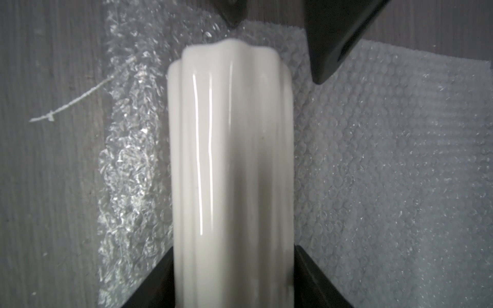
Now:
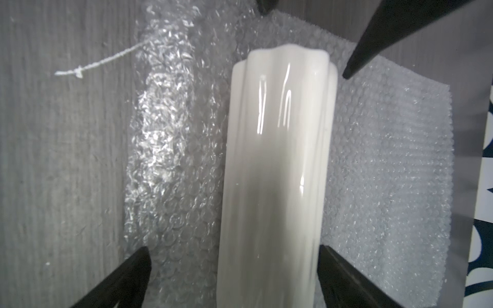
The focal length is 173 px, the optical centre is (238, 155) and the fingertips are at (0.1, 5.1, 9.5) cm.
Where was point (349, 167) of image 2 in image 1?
[354, 176]
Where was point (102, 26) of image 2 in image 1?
[69, 70]
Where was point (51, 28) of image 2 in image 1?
[24, 81]
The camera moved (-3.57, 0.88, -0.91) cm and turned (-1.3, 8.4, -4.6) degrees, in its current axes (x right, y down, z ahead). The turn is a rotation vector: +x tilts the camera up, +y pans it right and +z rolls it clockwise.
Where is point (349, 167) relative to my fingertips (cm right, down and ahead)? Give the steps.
In image 1: (354, 176)
Lens distortion: small
Without the rotation = (354, 176) rotated by (1.3, -8.4, 4.6) degrees = (318, 178)
Disparity in x = 318 − 349 = -31 px
Pixels from centre = 318 − 238 = 80 px
Depth = (focal length × move right − pixels from centre × move ahead) ÷ disparity = (173 × (-3.57) − 80 × (-0.91)) ÷ (-31) = (-617.61 − (-72.8)) ÷ (-31) = -544.81 ÷ (-31) = 17.6 cm
Right of the camera = (x − centre x) × depth ÷ focal length = (349 − 238) × 17.6 ÷ 173 = 11.3 cm
Down from the camera = (y − centre y) × depth ÷ focal length = (167 − 155) × 17.6 ÷ 173 = 1.2 cm
From the fingertips = (right, down, depth) − fingertips = (11.3, 1.2, 17.6) − (0.1, 5.1, 9.5) = (11.2, -3.9, 8.1) cm
Is that point where the fingertips would close? no
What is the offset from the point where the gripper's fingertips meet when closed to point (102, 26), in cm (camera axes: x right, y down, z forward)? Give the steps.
In image 1: (69, 70)
Lens distortion: small
Without the rotation = (69, 70) rotated by (1.3, -8.4, 4.6) degrees = (17, 32)
Disparity in x = 17 − 102 = -85 px
Pixels from centre = 17 − 238 = -221 px
Depth = (focal length × move right − pixels from centre × move ahead) ÷ disparity = (173 × (-3.57) − (-221) × (-0.91)) ÷ (-85) = (-617.61 − 201.11) ÷ (-85) = -818.72 ÷ (-85) = 9.6 cm
Right of the camera ≈ -7.6 cm
Down from the camera ≈ -6.8 cm
From the fingertips = (right, down, depth) − fingertips = (-7.6, -6.8, 9.6) − (0.1, 5.1, 9.5) = (-7.7, -11.9, 0.1) cm
Is that point where the fingertips would close? no
